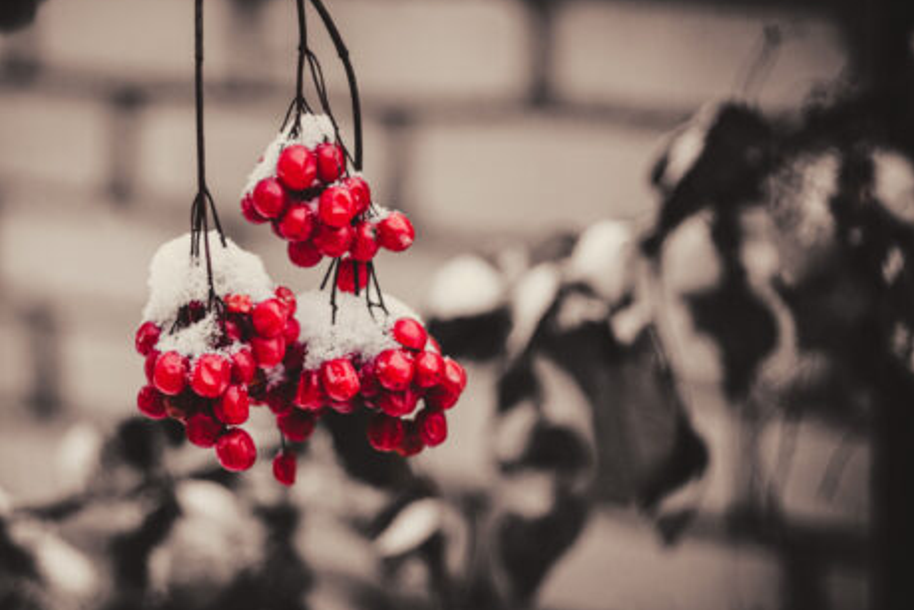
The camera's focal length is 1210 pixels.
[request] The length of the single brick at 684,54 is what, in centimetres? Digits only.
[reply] 24.0
